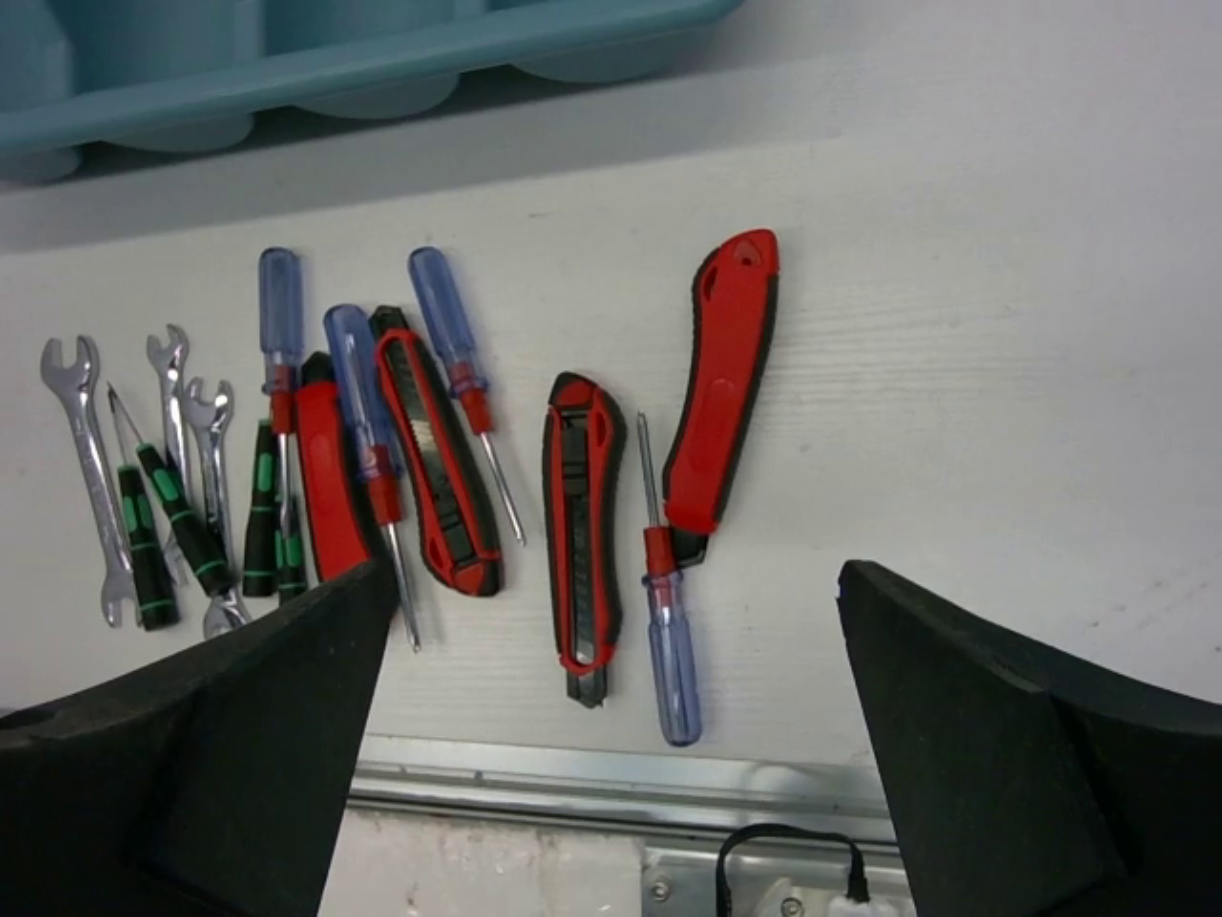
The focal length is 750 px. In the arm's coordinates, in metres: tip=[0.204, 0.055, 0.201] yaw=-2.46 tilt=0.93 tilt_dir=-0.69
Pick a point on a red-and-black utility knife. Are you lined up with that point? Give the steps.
Red-and-black utility knife: pixel (736, 277)
Going straight down, the gripper lands at: (726, 538)
Error right in the image ≈ 0.008 m
Error up in the image ≈ 0.118 m
Image right, in the arm's axes = (cos(yaw), sin(yaw)) = (cos(-2.46), sin(-2.46)) = (-0.777, -0.630)
Image up, in the arm's axes = (-sin(yaw), cos(yaw)) = (0.630, -0.777)
Move = error right × image right + error up × image up = 0.008 × (-0.777, -0.630) + 0.118 × (0.630, -0.777) = (0.068, -0.097) m
Goal = tip + move = (0.204, 0.055) + (0.068, -0.097) = (0.272, -0.042) m
Length of the move = √(0.068² + (-0.097)²) = 0.118 m
Lined up (within 0.02 m)? 0.118 ≥ 0.02, so no
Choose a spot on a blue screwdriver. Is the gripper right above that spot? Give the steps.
Blue screwdriver: pixel (673, 654)
Going straight down, the gripper lands at: (726, 538)
Error right in the image ≈ -0.024 m
Error up in the image ≈ -0.053 m
Image right, in the arm's axes = (cos(yaw), sin(yaw)) = (cos(-2.46), sin(-2.46)) = (-0.777, -0.630)
Image up, in the arm's axes = (-sin(yaw), cos(yaw)) = (0.630, -0.777)
Move = error right × image right + error up × image up = -0.024 × (-0.777, -0.630) + (-0.053) × (0.630, -0.777) = (-0.015, 0.056) m
Goal = tip + move = (0.204, 0.055) + (-0.015, 0.056) = (0.189, 0.111) m
Length of the move = √((-0.015)² + 0.056²) = 0.058 m
Lined up (within 0.02 m)? 0.058 ≥ 0.02, so no
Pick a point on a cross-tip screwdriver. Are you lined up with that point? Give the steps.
Cross-tip screwdriver: pixel (440, 297)
Going straight down, the gripper lands at: (726, 538)
Error right in the image ≈ -0.141 m
Error up in the image ≈ 0.122 m
Image right, in the arm's axes = (cos(yaw), sin(yaw)) = (cos(-2.46), sin(-2.46)) = (-0.777, -0.630)
Image up, in the arm's axes = (-sin(yaw), cos(yaw)) = (0.630, -0.777)
Move = error right × image right + error up × image up = -0.141 × (-0.777, -0.630) + 0.122 × (0.630, -0.777) = (0.186, -0.006) m
Goal = tip + move = (0.204, 0.055) + (0.186, -0.006) = (0.390, 0.049) m
Length of the move = √(0.186² + (-0.006)²) = 0.186 m
Lined up (within 0.02 m)? 0.186 ≥ 0.02, so no
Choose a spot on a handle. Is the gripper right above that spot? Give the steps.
Handle: pixel (155, 587)
Going straight down, the gripper lands at: (726, 538)
Error right in the image ≈ -0.319 m
Error up in the image ≈ -0.028 m
Image right, in the arm's axes = (cos(yaw), sin(yaw)) = (cos(-2.46), sin(-2.46)) = (-0.777, -0.630)
Image up, in the arm's axes = (-sin(yaw), cos(yaw)) = (0.630, -0.777)
Move = error right × image right + error up × image up = -0.319 × (-0.777, -0.630) + (-0.028) × (0.630, -0.777) = (0.230, 0.223) m
Goal = tip + move = (0.204, 0.055) + (0.230, 0.223) = (0.434, 0.278) m
Length of the move = √(0.230² + 0.223²) = 0.320 m
Lined up (within 0.02 m)? 0.320 ≥ 0.02, so no
